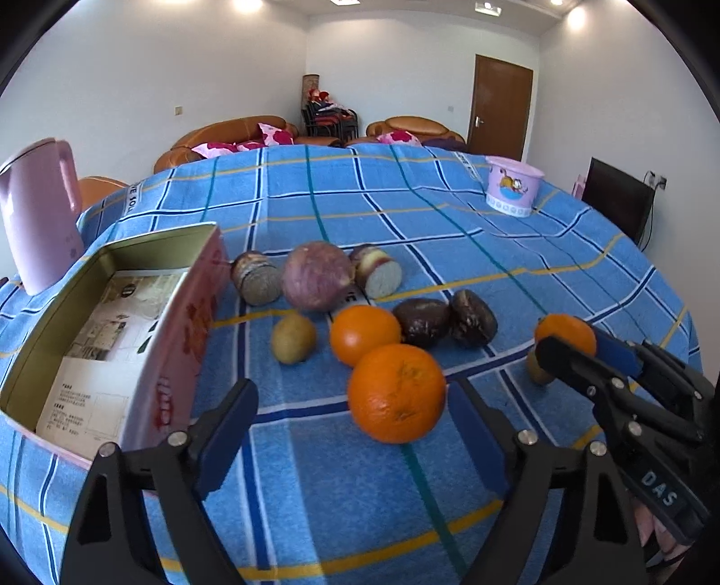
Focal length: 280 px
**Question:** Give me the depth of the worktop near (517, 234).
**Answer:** In this image, the depth of the worktop near (517, 234) is roughly 31.6 centimetres.

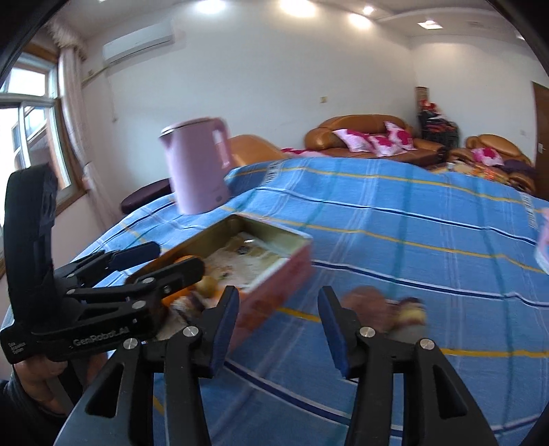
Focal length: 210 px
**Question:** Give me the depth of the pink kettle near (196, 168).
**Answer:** In this image, the depth of the pink kettle near (196, 168) is roughly 41.7 centimetres.

